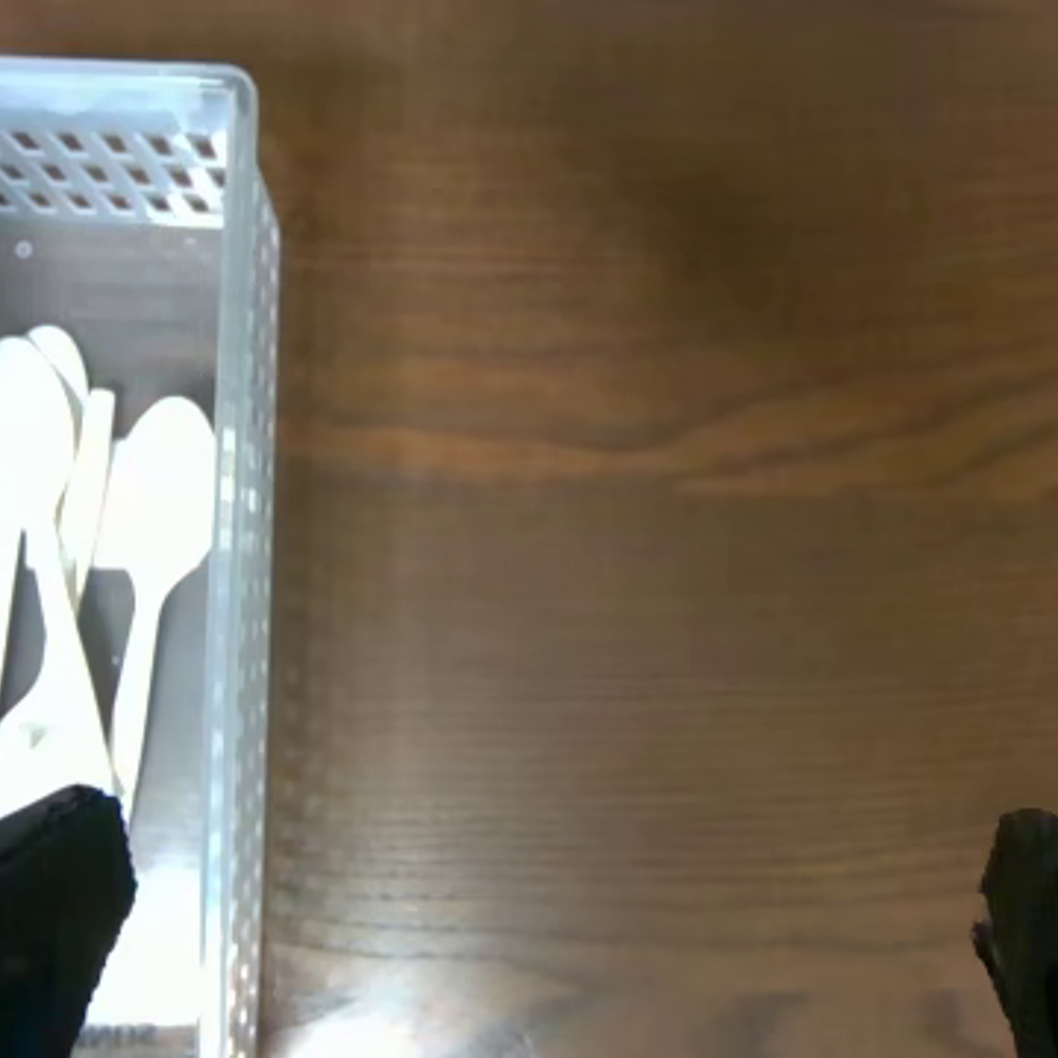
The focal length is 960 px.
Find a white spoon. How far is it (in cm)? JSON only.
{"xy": [163, 486], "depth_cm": 33.2}
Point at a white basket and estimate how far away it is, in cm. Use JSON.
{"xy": [19, 192], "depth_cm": 31.9}
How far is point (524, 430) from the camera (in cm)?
35.0
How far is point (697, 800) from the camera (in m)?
0.346
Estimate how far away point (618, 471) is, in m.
0.351
